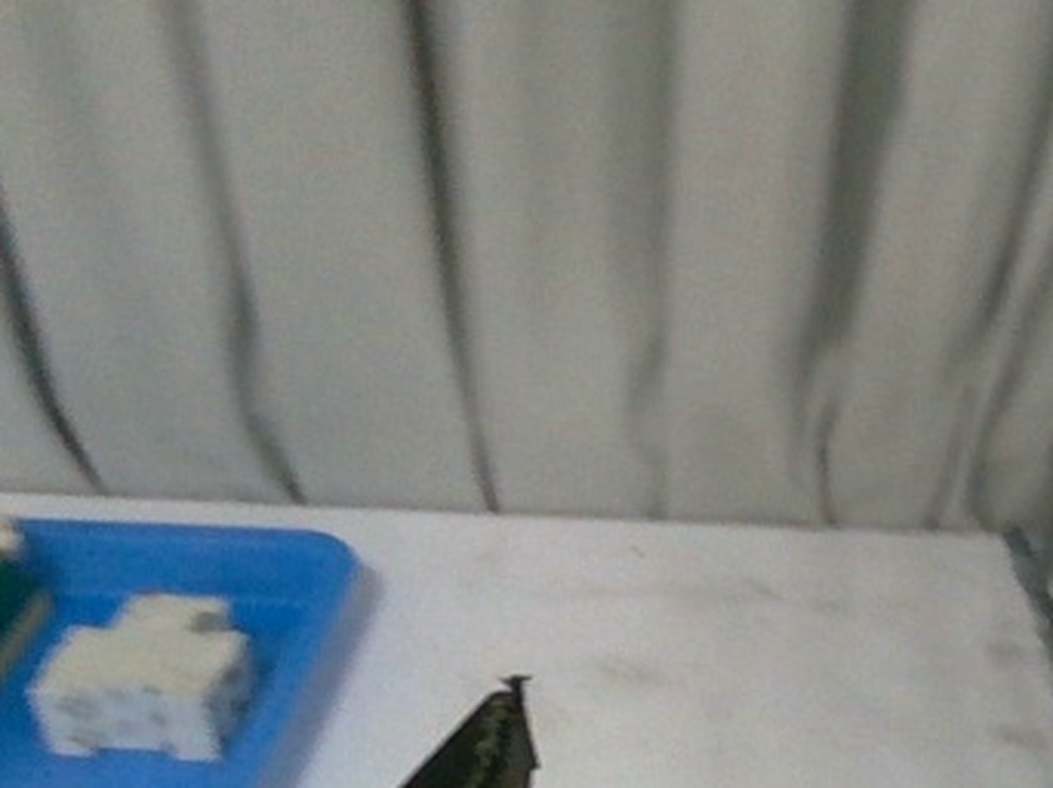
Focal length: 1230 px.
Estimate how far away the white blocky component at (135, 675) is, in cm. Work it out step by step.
True size ≈ 8.5 cm
Endpoints: (42, 673), (251, 679)
Apparent size = sqrt((251 - 42)^2 + (679 - 673)^2) = 209 px
Depth = focal length * true size / apparent size = 1230 * 8.5 / 209 = 50.0 cm
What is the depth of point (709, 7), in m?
0.49
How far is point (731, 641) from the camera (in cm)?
60.8
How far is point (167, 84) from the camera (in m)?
0.52
